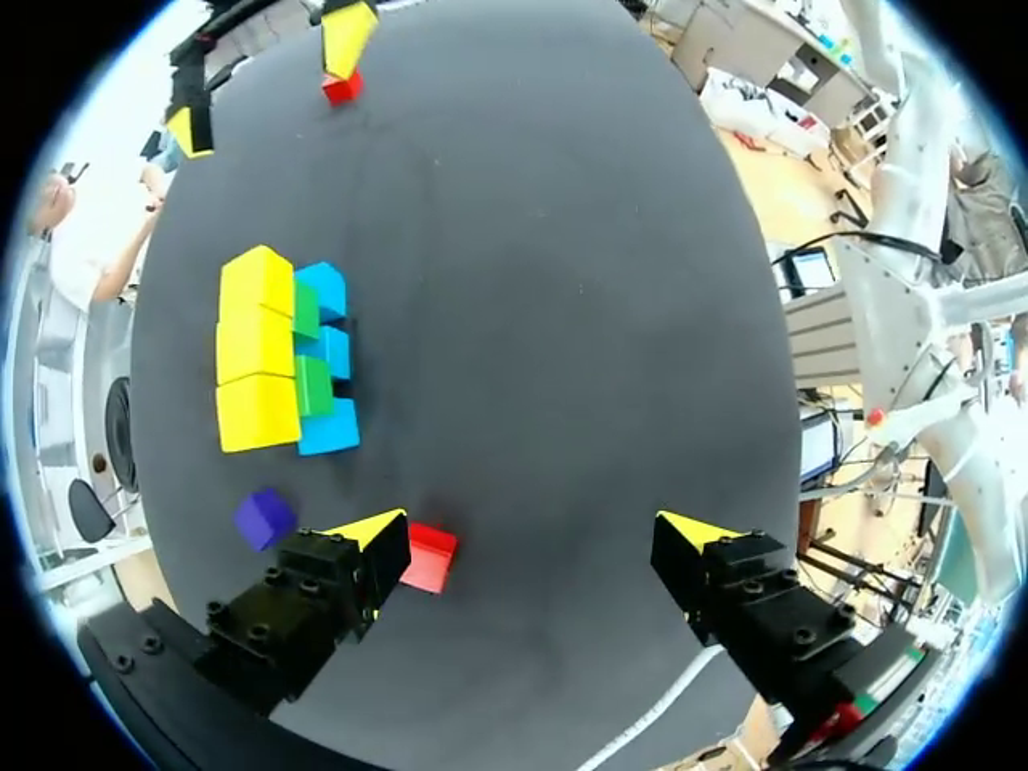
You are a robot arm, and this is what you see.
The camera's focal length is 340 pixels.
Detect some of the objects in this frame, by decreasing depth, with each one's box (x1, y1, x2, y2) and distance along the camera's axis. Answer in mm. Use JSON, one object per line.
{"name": "blue block", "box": [294, 262, 347, 323], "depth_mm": 174}
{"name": "blue block", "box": [294, 326, 352, 379], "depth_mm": 174}
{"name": "blue block", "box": [297, 398, 360, 456], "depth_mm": 171}
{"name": "red block", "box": [402, 522, 458, 594], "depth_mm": 169}
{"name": "purple block", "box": [235, 488, 297, 551], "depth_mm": 161}
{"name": "green block", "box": [292, 281, 320, 341], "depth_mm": 151}
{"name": "green block", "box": [296, 357, 334, 418], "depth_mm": 146}
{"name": "yellow block", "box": [215, 305, 294, 386], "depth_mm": 110}
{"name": "yellow block", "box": [215, 374, 300, 453], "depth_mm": 108}
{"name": "yellow block", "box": [657, 511, 744, 553], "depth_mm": 82}
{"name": "yellow block", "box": [323, 509, 406, 551], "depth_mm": 81}

